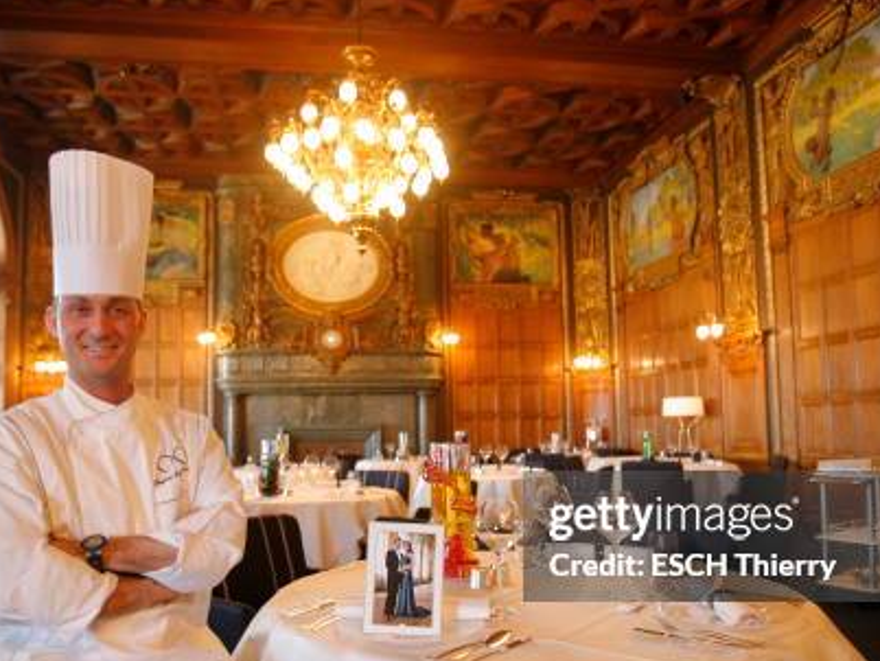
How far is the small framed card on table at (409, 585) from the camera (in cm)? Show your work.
Edge pixels: (404, 521), (404, 636)
True span ≈ 26.0 cm
Apparent span = 636 − 521 = 115 px
Focal length ≈ 730 px
Depth = focal length × true span ÷ apparent span = 730 × 26.0 ÷ 115 = 165.0 cm
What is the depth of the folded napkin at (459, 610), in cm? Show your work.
Edge pixels: (334, 610), (494, 610)
True span ≈ 37.6 cm
Apparent span = 494 − 334 = 160 px
Depth = focal length × true span ÷ apparent span = 730 × 37.6 ÷ 160 = 171.6 cm
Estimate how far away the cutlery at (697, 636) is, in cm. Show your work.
Edge pixels: (634, 627), (762, 645)
True span ≈ 26.2 cm
Apparent span = √((762 − 634)² + (645 − 627)²) = 129 px
Depth = focal length × true span ÷ apparent span = 730 × 26.2 ÷ 129 = 148.3 cm
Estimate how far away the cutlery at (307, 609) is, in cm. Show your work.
Edge pixels: (285, 612), (337, 605)
True span ≈ 13.3 cm
Apparent span = √((337 − 285)² + (612 − 605)²) = 52 px
Depth = focal length × true span ÷ apparent span = 730 × 13.3 ÷ 52 = 186.7 cm
